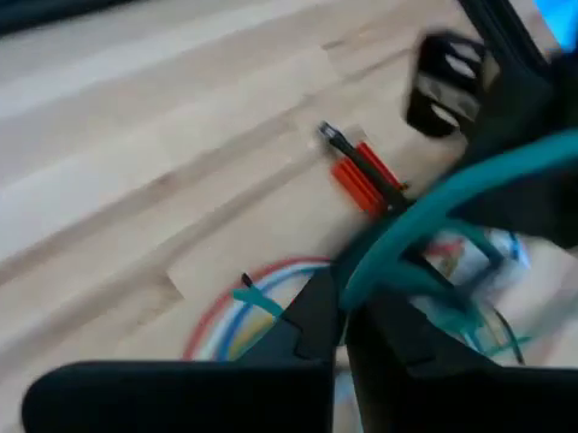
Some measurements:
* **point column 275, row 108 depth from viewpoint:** 36.5 centimeters
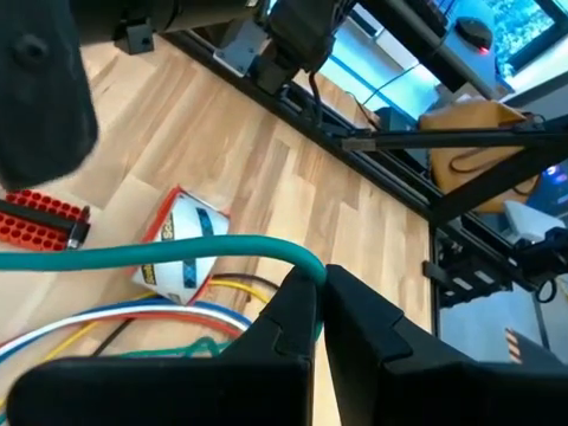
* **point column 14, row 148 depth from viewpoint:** 6.6 centimeters
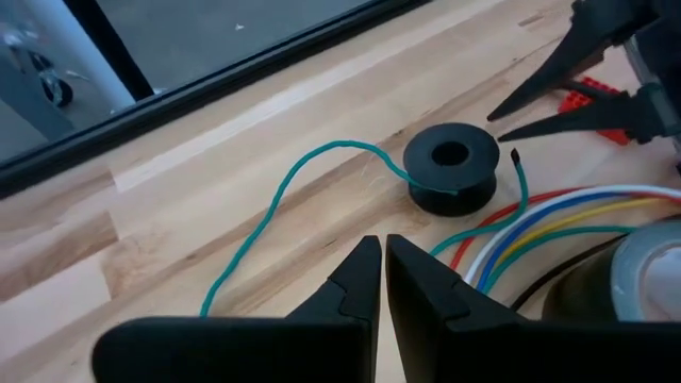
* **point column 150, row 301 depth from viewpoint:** 24.1 centimeters
